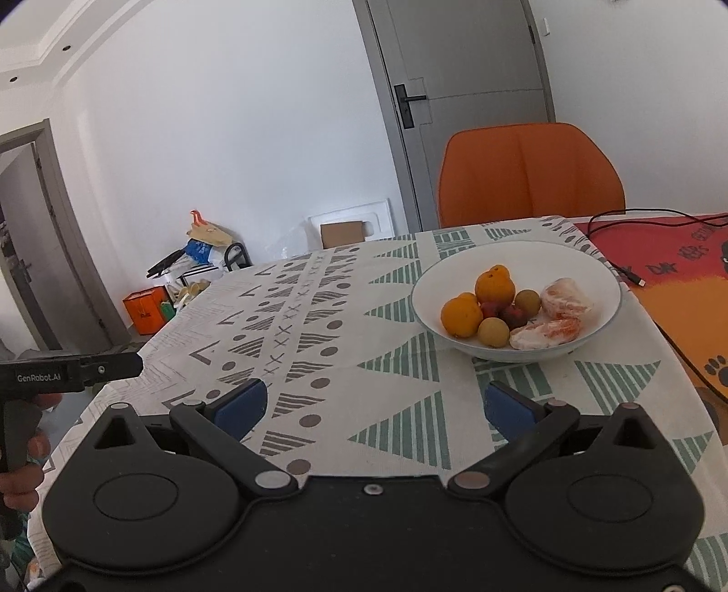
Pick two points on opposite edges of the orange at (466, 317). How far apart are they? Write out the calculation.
True size ≈ 3.7 cm
Endpoints: (441, 314), (482, 319)
Size in the image = √((482 - 441)² + (319 - 314)²) = 41 px
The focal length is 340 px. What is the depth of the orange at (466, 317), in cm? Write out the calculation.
Depth = focal length · true size / size in the image = 340 · 3.7 / 41 = 30.7 cm
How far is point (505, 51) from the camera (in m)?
1.252
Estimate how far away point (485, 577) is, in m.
0.033
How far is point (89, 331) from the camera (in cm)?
213.4
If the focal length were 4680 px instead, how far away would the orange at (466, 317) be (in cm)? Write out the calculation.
Depth = focal length · true size / size in the image = 4680 · 3.7 / 41 = 422.3 cm
